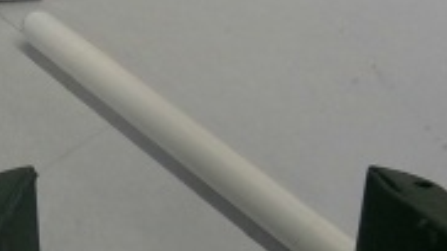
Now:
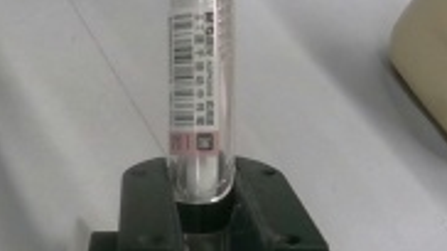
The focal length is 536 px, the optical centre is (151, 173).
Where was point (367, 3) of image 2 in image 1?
out of view
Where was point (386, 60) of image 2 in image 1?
out of view
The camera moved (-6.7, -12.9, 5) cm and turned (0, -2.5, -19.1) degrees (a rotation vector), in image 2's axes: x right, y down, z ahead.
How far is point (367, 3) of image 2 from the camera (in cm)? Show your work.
In image 1: out of view, so can't triangulate
Depth ≈ 26.9 cm
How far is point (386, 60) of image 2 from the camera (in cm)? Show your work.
In image 1: out of view, so can't triangulate
Depth ≈ 24.6 cm
